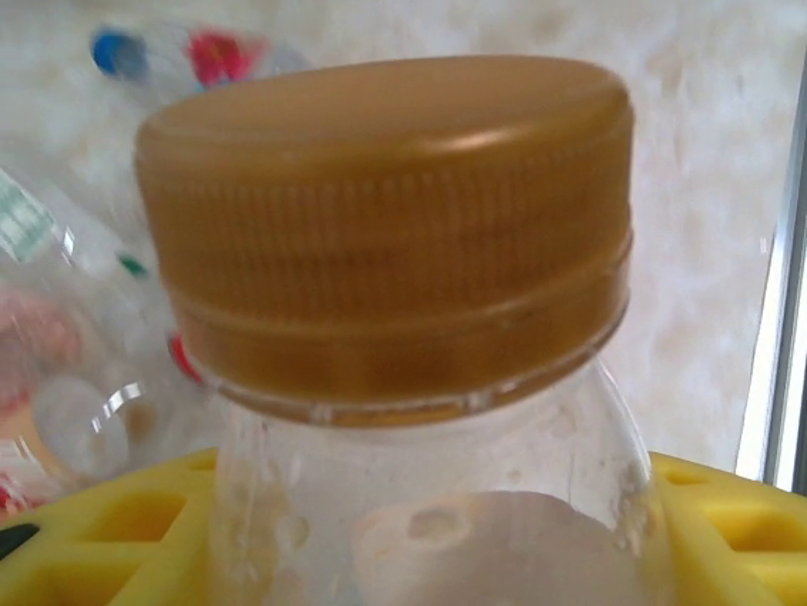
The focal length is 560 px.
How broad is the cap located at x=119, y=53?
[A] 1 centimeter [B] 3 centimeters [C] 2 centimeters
[B]
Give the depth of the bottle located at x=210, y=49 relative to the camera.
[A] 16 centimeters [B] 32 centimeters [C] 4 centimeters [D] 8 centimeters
[B]
